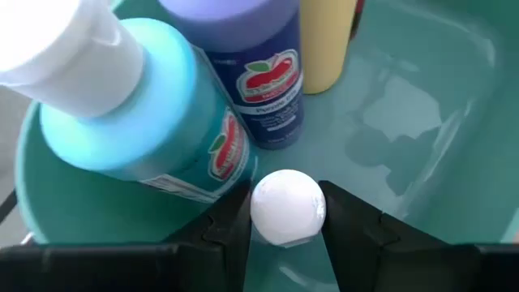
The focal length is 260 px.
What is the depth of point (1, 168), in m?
0.230
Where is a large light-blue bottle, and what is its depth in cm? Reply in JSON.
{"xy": [139, 113], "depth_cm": 7.0}
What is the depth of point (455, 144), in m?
0.182
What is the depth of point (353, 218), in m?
0.071
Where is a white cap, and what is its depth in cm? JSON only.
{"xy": [285, 208], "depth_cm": 9.0}
